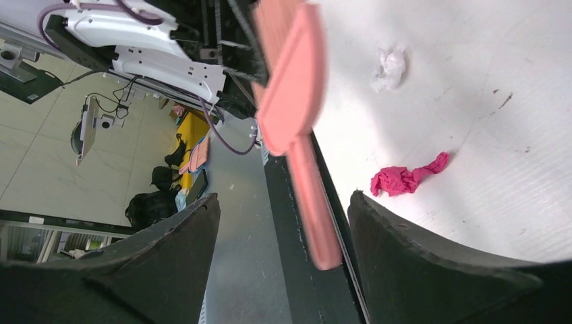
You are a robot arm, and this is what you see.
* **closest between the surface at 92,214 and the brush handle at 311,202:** brush handle at 311,202
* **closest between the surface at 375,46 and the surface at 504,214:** surface at 504,214
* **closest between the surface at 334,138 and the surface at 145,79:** surface at 334,138
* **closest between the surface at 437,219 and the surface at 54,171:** surface at 437,219
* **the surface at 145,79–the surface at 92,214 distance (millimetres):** 2209
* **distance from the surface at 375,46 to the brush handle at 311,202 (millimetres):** 386
